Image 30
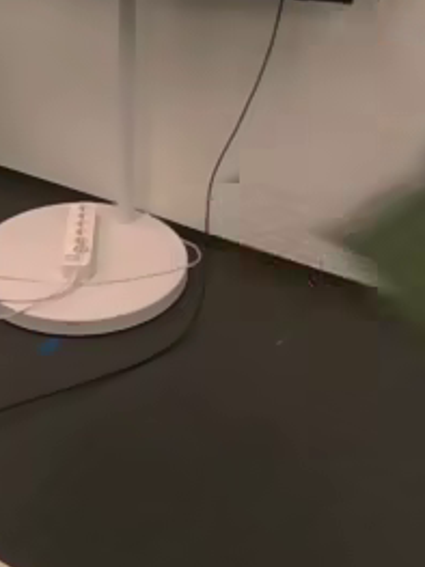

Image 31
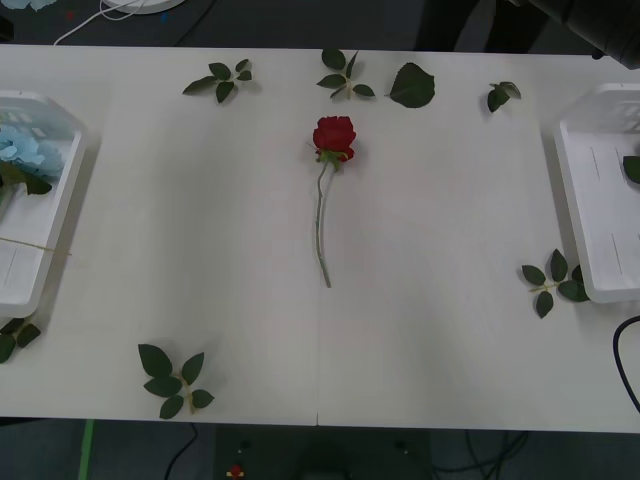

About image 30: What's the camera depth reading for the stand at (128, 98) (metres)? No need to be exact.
2.1

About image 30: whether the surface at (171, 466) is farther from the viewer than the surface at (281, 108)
Nope.

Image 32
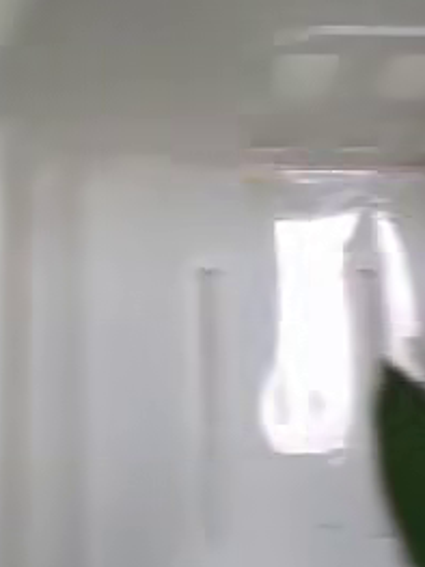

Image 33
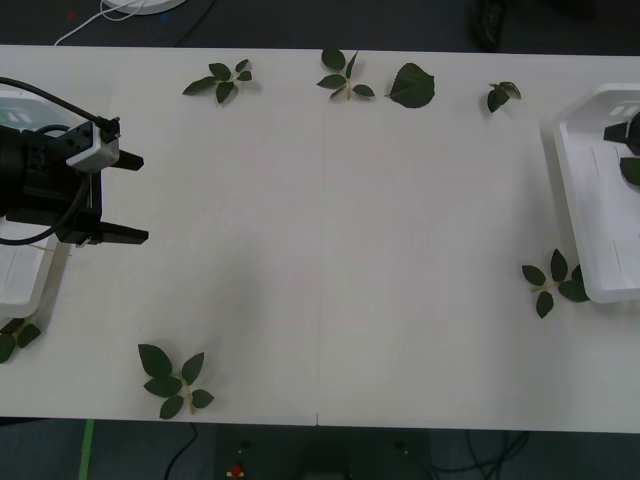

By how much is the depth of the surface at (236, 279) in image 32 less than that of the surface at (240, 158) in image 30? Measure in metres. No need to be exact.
1.9

